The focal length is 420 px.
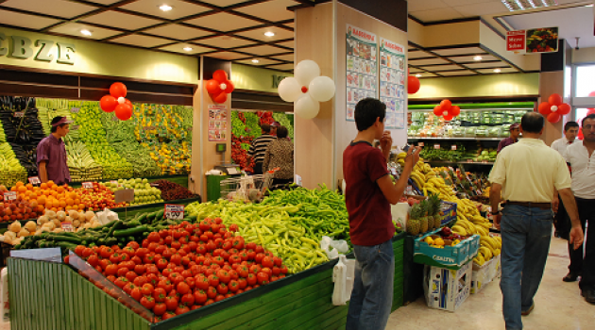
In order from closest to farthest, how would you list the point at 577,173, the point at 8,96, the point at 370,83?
the point at 577,173, the point at 370,83, the point at 8,96

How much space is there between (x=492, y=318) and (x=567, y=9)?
6774 mm

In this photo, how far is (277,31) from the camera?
6.70 meters

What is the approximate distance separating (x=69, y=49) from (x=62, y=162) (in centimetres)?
217

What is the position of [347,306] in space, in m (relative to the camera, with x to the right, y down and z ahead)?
(0.42, 1.21, 3.59)

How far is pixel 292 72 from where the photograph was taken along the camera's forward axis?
11211 mm

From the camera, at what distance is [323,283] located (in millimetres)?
3234

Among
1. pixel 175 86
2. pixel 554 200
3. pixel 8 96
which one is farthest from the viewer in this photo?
pixel 175 86

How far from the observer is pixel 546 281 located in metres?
5.21

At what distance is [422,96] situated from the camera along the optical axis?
12.6 metres

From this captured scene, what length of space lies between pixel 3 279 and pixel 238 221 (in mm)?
1994

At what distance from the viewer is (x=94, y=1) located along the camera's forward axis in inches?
206

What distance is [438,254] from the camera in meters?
4.16

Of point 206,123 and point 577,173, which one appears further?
point 206,123

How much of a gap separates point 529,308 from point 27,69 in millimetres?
7675

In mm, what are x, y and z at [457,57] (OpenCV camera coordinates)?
(3362, -2271, 8875)

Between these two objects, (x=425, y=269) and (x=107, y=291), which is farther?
(x=425, y=269)

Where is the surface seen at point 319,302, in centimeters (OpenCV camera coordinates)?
(17, 104, 321)

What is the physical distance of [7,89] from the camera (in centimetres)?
673

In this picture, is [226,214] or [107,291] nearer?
[107,291]

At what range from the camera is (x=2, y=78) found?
21.7ft

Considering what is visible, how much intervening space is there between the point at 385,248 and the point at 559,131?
33.3ft

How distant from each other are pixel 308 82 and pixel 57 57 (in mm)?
4738
